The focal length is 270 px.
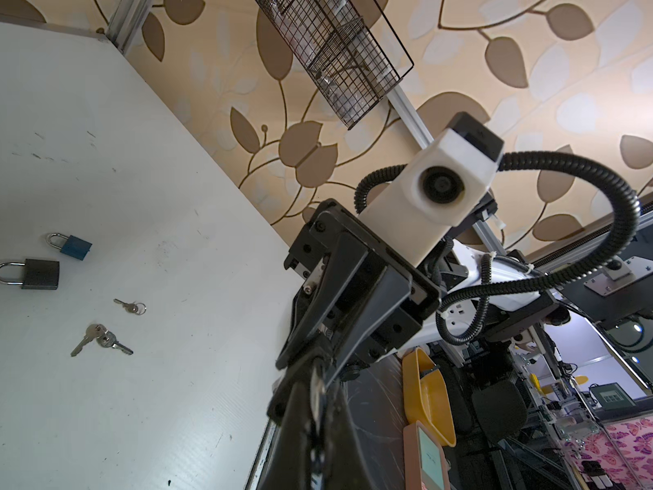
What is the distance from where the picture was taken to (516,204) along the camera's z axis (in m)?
0.650

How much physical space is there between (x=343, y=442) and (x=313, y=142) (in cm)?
67.0

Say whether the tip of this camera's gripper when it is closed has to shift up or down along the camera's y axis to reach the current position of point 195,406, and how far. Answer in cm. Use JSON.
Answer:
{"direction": "down", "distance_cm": 15.2}

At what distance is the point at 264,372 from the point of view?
47.4 cm

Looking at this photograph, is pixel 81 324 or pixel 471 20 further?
pixel 471 20

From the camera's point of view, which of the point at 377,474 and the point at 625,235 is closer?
the point at 625,235

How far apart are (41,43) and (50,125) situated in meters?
0.181

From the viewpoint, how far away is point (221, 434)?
14.56 inches

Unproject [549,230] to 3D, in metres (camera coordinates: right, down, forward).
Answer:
(0.530, -0.034, 0.661)

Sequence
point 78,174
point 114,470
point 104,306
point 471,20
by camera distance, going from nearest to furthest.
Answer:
1. point 114,470
2. point 104,306
3. point 78,174
4. point 471,20

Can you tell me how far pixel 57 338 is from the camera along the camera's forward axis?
29.0 cm

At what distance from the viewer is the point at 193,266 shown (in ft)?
1.534

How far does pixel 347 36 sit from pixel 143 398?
0.647 metres

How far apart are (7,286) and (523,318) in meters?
0.668

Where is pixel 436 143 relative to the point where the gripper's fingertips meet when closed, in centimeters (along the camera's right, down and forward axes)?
(5.3, -9.4, 3.2)

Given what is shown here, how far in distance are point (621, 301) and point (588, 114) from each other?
36.2 centimetres

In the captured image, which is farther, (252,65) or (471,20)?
(252,65)

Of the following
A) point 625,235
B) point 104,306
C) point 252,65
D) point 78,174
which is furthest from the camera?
point 252,65

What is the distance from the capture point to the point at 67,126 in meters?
0.415

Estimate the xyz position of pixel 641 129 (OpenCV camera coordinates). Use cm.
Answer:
(61.4, -21.2, 54.7)

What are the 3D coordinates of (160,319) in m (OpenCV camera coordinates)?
(-0.237, 0.098, 0.382)

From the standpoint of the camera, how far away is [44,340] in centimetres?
28.1

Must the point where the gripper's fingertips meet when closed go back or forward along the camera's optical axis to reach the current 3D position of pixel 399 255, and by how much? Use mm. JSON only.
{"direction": "forward", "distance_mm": 92}

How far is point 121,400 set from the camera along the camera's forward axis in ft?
1.004

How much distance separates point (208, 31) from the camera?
609 millimetres

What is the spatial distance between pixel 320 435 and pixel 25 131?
0.544 m

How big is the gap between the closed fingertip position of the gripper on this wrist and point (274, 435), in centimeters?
41.4
